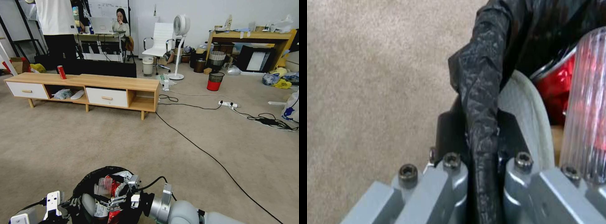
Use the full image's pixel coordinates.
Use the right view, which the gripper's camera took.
The spot at (376, 20) and the spot at (308, 196): which is further from the camera?
=> the spot at (376, 20)
Please tell me the depth of the spot at (392, 86) as seen from the camera.
=> 531 mm
What distance separates the spot at (464, 14) from the camera?
=> 692 mm
Compute the depth of the spot at (376, 138) in camera coordinates.
=> 474 mm
I want to know how far the spot at (367, 99) is from the camera.
=> 502 mm
In this picture, how far from the camera is the spot at (385, 134)?
=> 482 mm
In three-dimensional space, how far apart are the spot at (376, 20) and the spot at (367, 99)?
=> 189 mm
